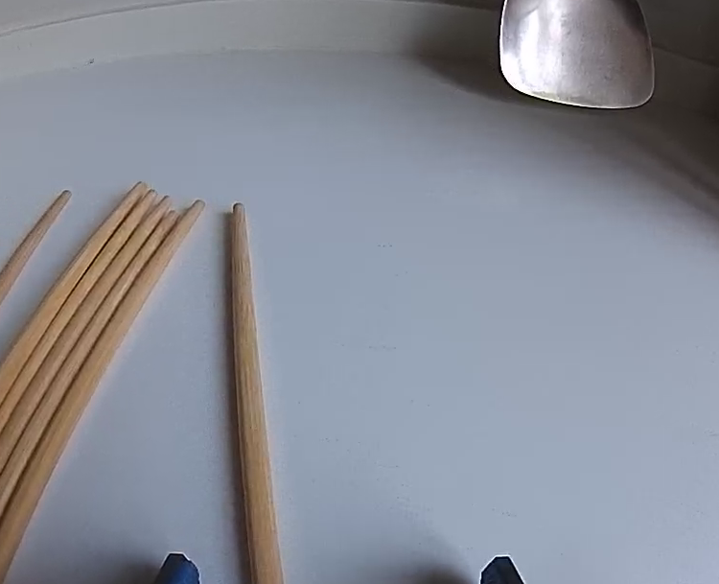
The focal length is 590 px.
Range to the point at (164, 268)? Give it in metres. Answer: I'd estimate 0.196 m.
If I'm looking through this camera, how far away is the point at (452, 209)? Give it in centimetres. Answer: Roughly 23.1 cm from the viewpoint.
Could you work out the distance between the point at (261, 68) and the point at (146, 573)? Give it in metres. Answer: Close to 0.321 m.
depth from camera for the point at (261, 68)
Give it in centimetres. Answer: I'd estimate 35.8 cm.
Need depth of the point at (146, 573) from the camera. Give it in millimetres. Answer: About 113 mm from the camera.
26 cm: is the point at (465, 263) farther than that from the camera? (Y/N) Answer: N
